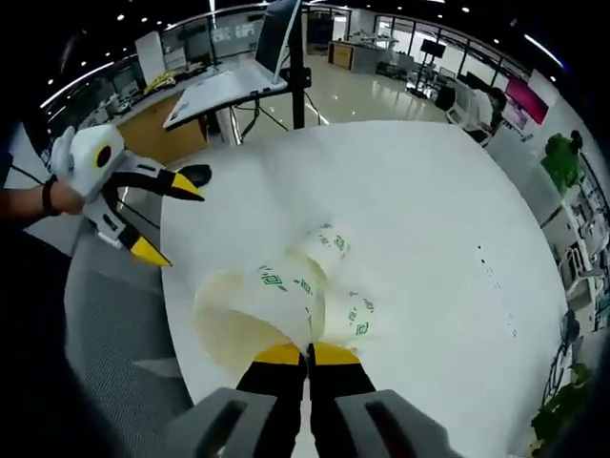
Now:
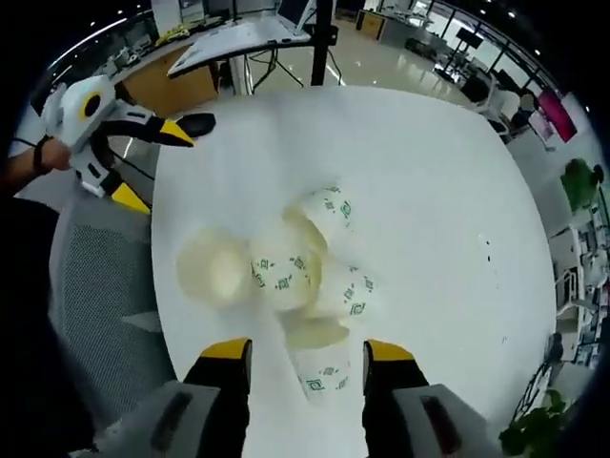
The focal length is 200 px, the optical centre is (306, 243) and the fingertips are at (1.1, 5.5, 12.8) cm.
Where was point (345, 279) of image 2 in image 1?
[347, 304]
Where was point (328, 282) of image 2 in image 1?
[332, 309]
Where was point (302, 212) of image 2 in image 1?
[302, 250]
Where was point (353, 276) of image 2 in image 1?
[353, 300]
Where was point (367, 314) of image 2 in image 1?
[372, 332]
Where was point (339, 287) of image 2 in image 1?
[343, 312]
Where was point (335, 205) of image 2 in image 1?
[329, 240]
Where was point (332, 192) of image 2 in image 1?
[325, 228]
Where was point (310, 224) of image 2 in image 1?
[309, 260]
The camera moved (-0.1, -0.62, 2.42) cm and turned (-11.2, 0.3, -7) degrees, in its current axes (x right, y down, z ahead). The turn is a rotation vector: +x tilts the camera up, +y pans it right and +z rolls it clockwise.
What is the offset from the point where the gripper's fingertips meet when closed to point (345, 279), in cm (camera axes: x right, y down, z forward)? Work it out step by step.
Match in image 1: (347, 304)
Lens distortion: too large to triangulate
Estimated depth ~ 19.3 cm
Right of the camera = (x - centre x) * depth / focal length = (345 - 306) * 19.3 / 200 = 3.8 cm
Down from the camera = (y - centre y) * depth / focal length = (279 - 243) * 19.3 / 200 = 3.5 cm
From the fingertips = (right, down, depth) - fingertips = (3.8, 3.5, 19.3) - (1.1, 5.5, 12.8) = (2.7, -2.0, 6.5) cm
Between the fingers? no
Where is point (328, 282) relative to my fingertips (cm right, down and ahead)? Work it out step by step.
Match in image 1: (332, 309)
Lens distortion: too large to triangulate
Estimated depth ~ 18.8 cm
Right of the camera = (x - centre x) * depth / focal length = (328 - 306) * 18.8 / 200 = 2.1 cm
Down from the camera = (y - centre y) * depth / focal length = (282 - 243) * 18.8 / 200 = 3.7 cm
From the fingertips = (right, down, depth) - fingertips = (2.1, 3.7, 18.8) - (1.1, 5.5, 12.8) = (1.0, -1.8, 6.0) cm
Between the fingers? no
